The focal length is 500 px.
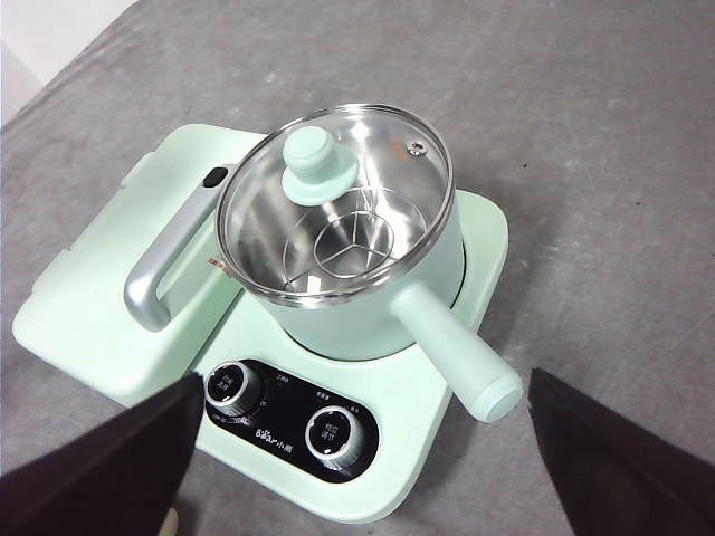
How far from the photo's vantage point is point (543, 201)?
44.4 centimetres

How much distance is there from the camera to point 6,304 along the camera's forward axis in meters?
0.56

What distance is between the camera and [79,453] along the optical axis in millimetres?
84

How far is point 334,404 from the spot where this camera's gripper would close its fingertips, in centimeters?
21.6

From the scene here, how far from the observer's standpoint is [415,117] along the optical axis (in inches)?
12.84

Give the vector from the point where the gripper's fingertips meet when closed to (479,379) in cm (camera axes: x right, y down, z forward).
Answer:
(5.6, 2.7, 13.0)

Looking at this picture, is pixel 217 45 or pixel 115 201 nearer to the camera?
pixel 115 201

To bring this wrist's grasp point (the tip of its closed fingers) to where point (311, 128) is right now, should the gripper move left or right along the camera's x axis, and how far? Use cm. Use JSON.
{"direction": "left", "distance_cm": 3.2}

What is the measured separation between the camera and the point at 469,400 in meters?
0.25

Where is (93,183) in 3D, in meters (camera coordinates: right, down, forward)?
(-0.344, -0.105, 0.639)

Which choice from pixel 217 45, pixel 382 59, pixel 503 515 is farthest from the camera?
pixel 217 45

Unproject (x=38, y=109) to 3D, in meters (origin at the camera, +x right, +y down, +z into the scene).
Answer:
(-0.511, -0.245, 0.788)

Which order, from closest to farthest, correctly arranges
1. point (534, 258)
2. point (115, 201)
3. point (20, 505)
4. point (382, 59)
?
1. point (20, 505)
2. point (534, 258)
3. point (115, 201)
4. point (382, 59)

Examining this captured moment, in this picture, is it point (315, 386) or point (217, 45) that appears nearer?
point (315, 386)

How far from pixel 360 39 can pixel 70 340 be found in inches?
19.64

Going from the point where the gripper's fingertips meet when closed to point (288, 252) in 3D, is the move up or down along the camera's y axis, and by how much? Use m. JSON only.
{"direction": "up", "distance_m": 0.039}

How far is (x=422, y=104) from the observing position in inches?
21.98

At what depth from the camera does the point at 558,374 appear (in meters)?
0.36

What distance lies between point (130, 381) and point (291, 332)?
0.383 ft

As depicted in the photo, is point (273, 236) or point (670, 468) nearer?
point (670, 468)

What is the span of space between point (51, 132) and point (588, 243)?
0.74m

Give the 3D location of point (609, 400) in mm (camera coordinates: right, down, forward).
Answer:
(164, 90, 341)

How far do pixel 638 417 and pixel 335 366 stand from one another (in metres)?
0.20

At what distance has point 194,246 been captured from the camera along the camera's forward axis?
373 mm

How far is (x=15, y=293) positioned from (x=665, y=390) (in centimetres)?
63.3

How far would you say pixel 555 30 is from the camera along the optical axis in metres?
0.57

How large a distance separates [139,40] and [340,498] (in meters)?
0.81
